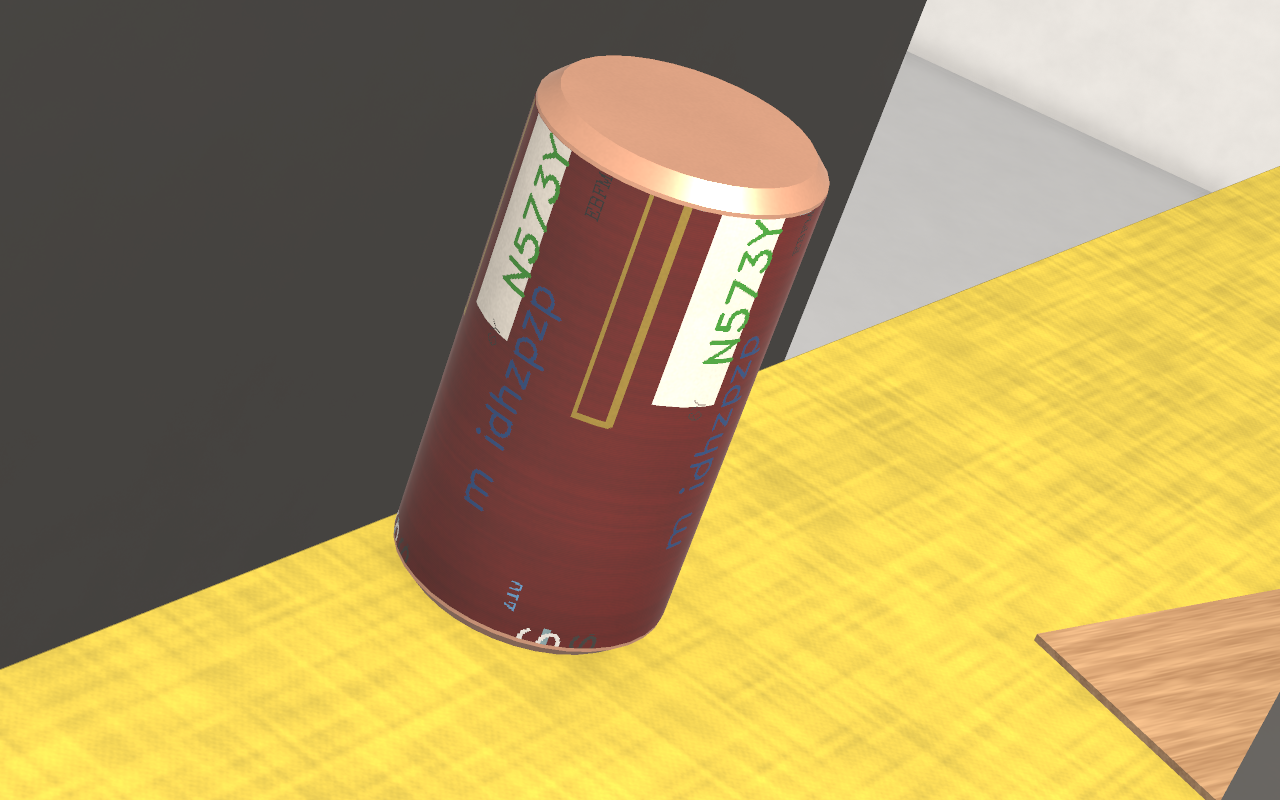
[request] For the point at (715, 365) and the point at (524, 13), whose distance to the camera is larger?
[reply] the point at (524, 13)
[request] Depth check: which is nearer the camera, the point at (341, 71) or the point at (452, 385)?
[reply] the point at (452, 385)
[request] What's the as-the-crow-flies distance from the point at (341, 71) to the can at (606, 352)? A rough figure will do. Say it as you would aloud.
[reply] three hundred eighty-six millimetres
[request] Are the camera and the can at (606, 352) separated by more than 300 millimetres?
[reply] yes
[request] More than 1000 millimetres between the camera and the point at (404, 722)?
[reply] no
